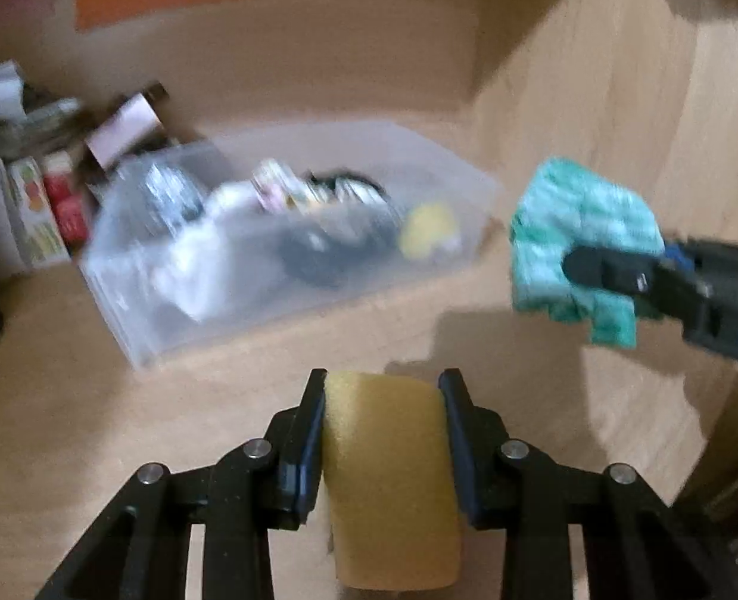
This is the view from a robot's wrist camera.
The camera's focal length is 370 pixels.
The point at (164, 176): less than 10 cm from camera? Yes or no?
no
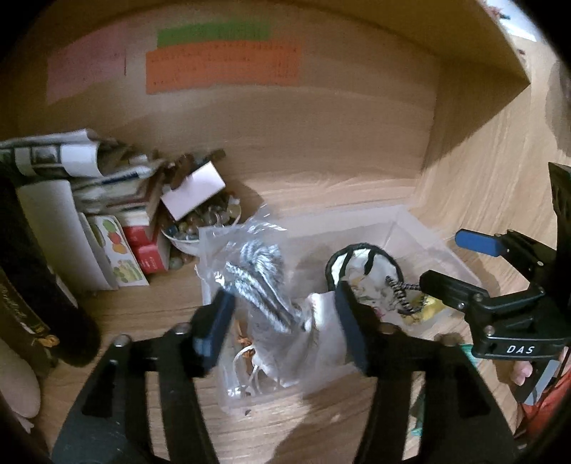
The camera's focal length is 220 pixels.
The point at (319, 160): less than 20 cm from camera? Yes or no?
no
